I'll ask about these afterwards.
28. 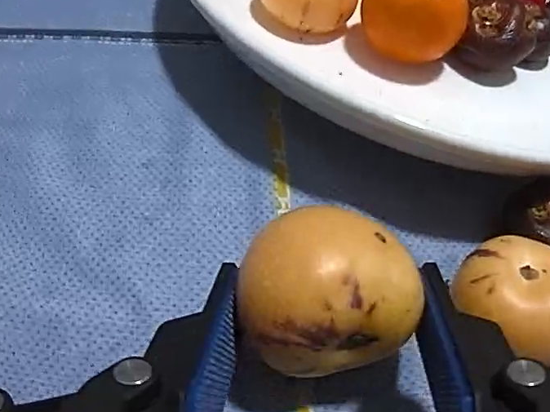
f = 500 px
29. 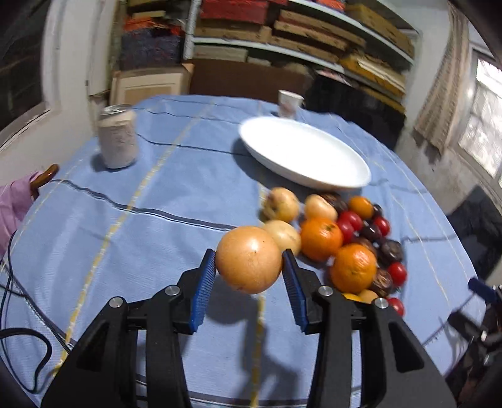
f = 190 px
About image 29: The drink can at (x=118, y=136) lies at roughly 21 cm from the camera.
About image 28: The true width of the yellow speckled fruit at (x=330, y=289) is 4 cm.
